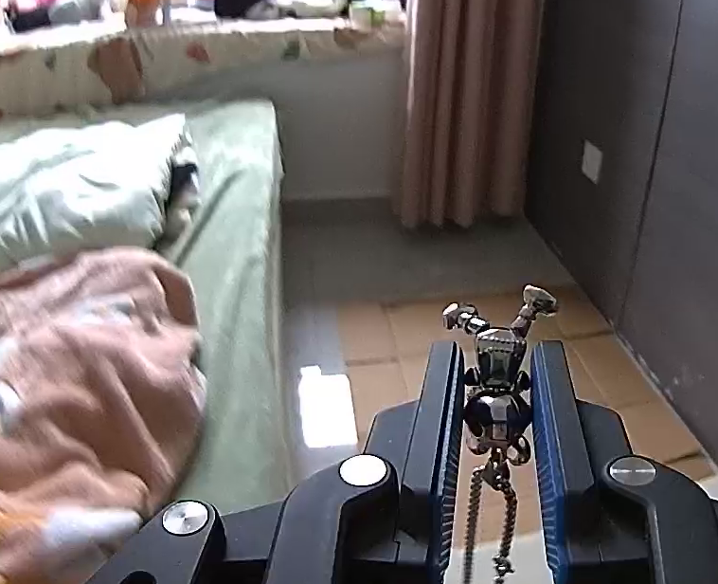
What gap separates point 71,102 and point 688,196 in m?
1.707

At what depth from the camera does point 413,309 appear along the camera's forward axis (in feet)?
5.033

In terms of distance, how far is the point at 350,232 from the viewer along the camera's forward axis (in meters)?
1.876

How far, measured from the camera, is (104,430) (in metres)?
0.513

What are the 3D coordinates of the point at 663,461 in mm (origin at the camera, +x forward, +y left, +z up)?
(1020, -584, -360)

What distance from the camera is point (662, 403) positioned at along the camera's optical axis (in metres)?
1.157

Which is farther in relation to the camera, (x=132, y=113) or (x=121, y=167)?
(x=132, y=113)

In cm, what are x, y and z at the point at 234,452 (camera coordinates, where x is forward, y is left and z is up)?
(57.7, 13.2, -16.5)

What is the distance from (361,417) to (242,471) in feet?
2.221

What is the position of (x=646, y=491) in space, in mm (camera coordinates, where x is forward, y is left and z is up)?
(70, -38, -29)

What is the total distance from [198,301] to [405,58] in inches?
43.23

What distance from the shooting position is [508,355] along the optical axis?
124 mm

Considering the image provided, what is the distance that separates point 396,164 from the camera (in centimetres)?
179.1

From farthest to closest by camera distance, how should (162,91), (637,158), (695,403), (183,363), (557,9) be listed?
(162,91)
(557,9)
(637,158)
(695,403)
(183,363)

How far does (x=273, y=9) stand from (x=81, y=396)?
1531 millimetres

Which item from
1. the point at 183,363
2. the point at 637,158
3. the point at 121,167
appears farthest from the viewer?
the point at 637,158

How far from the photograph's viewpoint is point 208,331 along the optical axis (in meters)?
0.738

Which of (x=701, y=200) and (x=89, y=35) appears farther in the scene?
(x=89, y=35)

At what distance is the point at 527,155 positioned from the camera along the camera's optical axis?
1775mm

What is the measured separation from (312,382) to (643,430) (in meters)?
0.728

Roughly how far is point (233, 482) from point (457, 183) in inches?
53.84

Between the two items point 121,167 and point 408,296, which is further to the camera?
point 408,296

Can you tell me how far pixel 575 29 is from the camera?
1407mm
